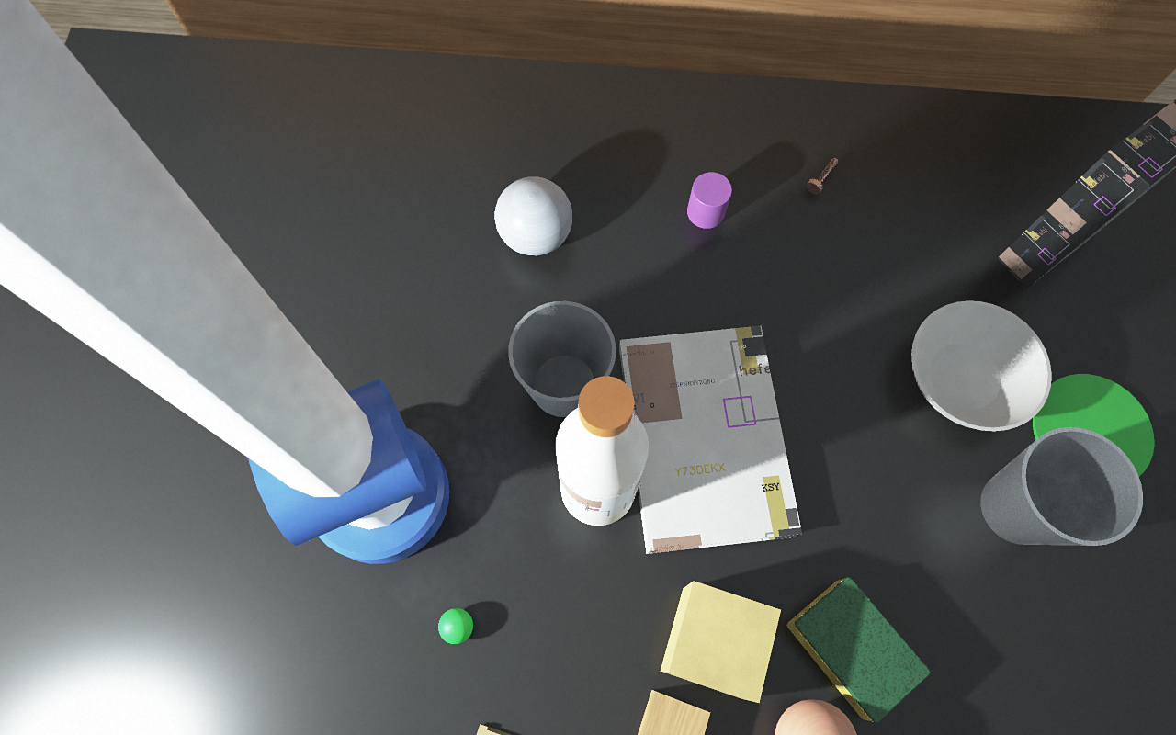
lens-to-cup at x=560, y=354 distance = 27.0 in
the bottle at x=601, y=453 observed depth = 18.9 in
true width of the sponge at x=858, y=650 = 2.3 in
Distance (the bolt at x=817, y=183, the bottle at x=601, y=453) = 15.4 in
